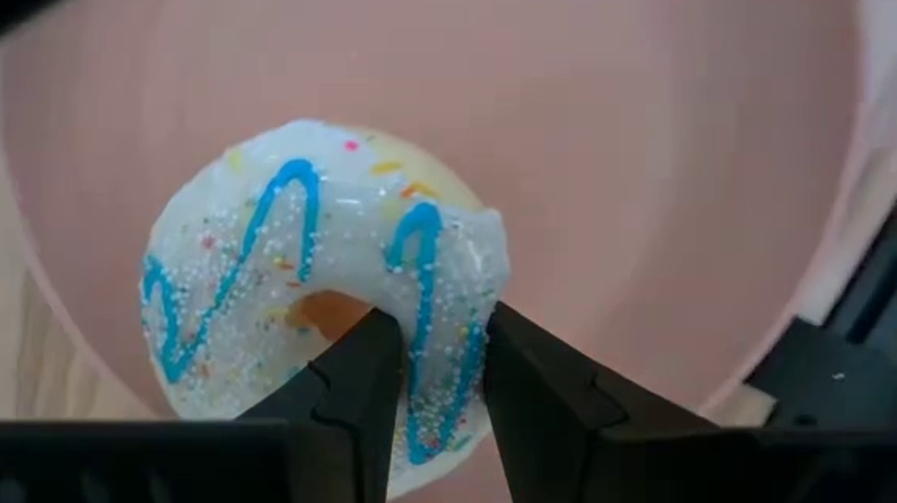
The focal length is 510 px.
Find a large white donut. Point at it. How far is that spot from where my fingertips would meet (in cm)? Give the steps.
Where the fingertips would meet: at (444, 328), depth ≈ 11.0 cm
Large white donut: at (315, 282), depth ≈ 9.8 cm
Forward = object depth - fingertip depth = 9.8 - 11.0 = -1.2 cm
Right of the fingertips ≈ -2.6 cm
Down from the fingertips ≈ -1.1 cm
Total distance = sqrt(forward^2 + right^2 + down^2) = sqrt((-1.2)^2 + (-2.6)^2 + (-1.1)^2) = 3.1 cm
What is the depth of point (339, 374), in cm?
7.2
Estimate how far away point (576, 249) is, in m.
0.141
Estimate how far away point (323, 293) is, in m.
0.101
